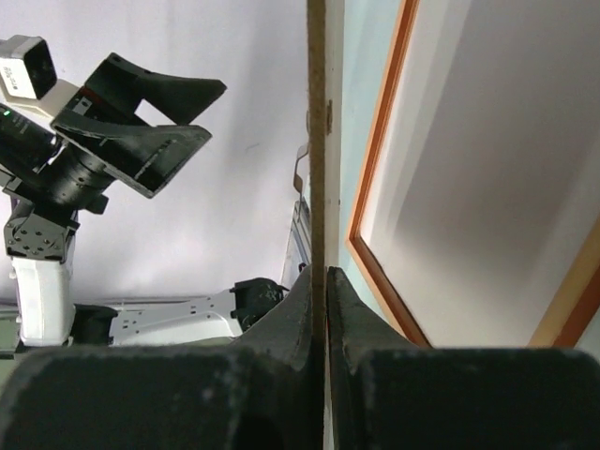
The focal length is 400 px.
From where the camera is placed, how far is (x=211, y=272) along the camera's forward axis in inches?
39.50

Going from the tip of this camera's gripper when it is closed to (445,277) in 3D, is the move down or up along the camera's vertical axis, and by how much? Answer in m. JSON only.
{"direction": "down", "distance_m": 0.029}

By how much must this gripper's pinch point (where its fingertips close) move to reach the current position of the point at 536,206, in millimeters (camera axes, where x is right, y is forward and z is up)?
(148, 108, 30)

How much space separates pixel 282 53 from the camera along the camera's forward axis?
773 mm

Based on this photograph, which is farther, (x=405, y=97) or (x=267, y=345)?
(x=405, y=97)

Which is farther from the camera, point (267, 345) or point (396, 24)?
point (396, 24)

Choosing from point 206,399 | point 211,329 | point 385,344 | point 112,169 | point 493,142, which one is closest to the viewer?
point 206,399

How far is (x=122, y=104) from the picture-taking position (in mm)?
421

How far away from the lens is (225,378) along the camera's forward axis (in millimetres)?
33

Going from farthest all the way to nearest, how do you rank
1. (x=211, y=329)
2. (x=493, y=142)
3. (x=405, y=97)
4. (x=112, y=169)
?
(x=211, y=329), (x=405, y=97), (x=112, y=169), (x=493, y=142)

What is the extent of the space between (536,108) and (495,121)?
0.039m

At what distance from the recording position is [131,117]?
16.75 inches

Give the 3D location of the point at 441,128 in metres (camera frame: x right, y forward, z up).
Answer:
(0.132, 0.369, 0.090)

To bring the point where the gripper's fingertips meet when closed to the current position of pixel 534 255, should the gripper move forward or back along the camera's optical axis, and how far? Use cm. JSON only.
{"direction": "forward", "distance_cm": 10.8}

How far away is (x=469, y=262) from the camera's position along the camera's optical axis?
321 mm

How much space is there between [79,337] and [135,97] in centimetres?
38.4

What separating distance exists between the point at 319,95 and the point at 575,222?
0.219 m

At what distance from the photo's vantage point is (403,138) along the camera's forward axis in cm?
44.1

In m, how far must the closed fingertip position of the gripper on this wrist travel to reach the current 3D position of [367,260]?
0.370

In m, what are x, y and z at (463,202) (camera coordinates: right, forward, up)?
(0.138, 0.330, 0.019)

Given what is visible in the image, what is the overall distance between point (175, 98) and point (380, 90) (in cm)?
23.6

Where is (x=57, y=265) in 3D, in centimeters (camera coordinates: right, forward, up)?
(-28.7, 49.4, -4.9)

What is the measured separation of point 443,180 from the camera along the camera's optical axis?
36.0cm

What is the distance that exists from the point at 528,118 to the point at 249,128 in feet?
2.098

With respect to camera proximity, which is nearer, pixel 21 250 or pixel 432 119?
pixel 432 119

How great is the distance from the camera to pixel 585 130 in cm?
22.4

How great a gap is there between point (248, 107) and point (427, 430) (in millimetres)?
832
